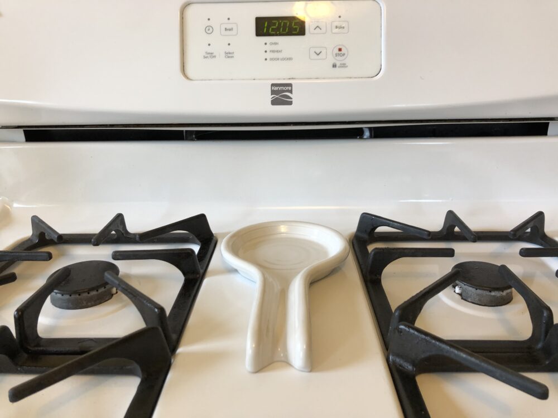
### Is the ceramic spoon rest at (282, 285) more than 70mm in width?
Yes.

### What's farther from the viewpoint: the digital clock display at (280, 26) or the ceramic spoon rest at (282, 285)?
The digital clock display.

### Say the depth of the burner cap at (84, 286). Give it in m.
Approximately 0.538m.

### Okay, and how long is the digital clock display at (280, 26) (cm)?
Approximately 5.4cm.

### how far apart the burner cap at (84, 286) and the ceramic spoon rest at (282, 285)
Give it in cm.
Approximately 18.6cm.

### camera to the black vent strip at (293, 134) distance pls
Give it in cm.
Approximately 70.6cm.

